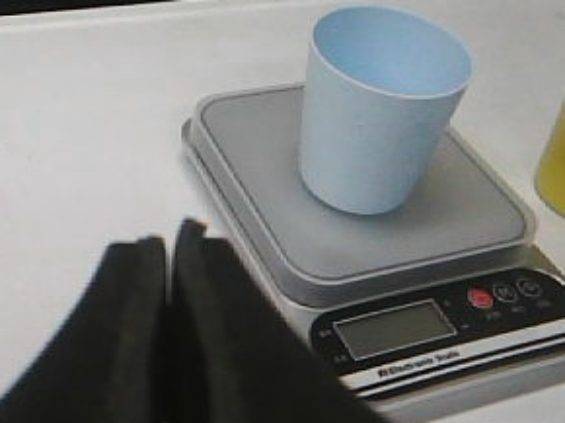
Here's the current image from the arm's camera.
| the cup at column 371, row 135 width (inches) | 2.6 |
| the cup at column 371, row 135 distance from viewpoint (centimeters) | 43.0 |
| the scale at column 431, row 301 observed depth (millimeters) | 452 |
